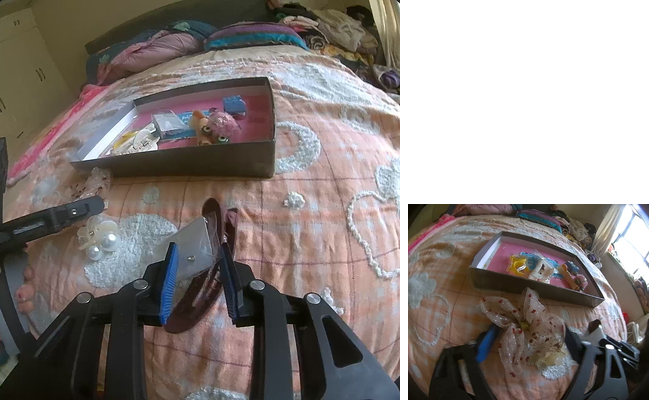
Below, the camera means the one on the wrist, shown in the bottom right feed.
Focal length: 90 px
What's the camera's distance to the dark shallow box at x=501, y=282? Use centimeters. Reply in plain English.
The estimated depth of the dark shallow box at x=501, y=282 from the camera is 12.9 cm.
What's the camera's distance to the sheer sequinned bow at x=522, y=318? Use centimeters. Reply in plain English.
The estimated depth of the sheer sequinned bow at x=522, y=318 from the camera is 11.0 cm.
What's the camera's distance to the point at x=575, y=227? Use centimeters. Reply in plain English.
The estimated depth of the point at x=575, y=227 from the camera is 111.4 cm.
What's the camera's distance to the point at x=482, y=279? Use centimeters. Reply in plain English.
The estimated depth of the point at x=482, y=279 from the camera is 12.3 cm.
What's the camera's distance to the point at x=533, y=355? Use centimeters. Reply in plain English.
The estimated depth of the point at x=533, y=355 from the camera is 11.0 cm.
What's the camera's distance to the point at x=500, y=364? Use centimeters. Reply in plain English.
The estimated depth of the point at x=500, y=364 from the camera is 9.1 cm.
